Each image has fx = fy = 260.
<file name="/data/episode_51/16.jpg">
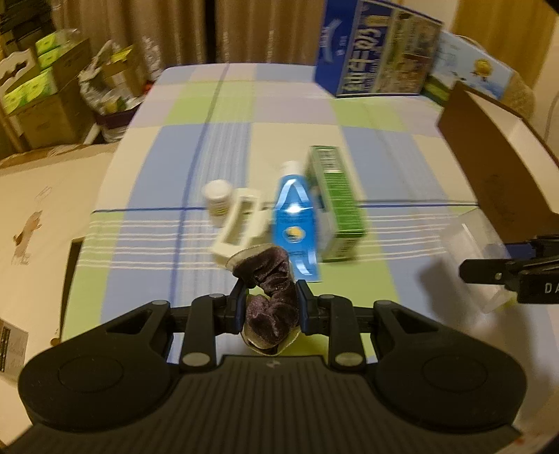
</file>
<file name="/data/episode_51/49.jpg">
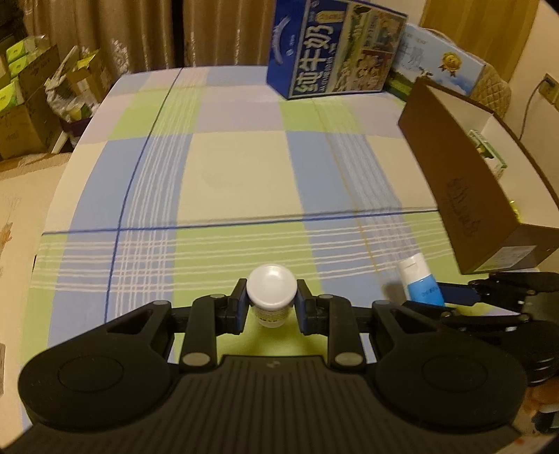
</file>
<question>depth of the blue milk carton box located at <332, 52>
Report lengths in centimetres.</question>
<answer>40.7</answer>
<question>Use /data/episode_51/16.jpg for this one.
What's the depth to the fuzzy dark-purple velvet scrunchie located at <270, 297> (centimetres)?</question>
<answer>13.7</answer>
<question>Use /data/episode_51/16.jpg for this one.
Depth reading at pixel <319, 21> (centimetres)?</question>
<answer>110.2</answer>
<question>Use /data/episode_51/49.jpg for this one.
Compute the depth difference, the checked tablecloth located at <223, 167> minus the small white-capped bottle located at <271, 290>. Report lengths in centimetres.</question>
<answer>20.8</answer>
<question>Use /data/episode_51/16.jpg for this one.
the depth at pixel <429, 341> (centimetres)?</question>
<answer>6.0</answer>
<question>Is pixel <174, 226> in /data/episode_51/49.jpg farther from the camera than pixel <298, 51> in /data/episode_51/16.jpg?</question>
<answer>no</answer>
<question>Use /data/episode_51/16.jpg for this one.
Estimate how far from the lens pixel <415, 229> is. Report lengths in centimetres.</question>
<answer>29.2</answer>
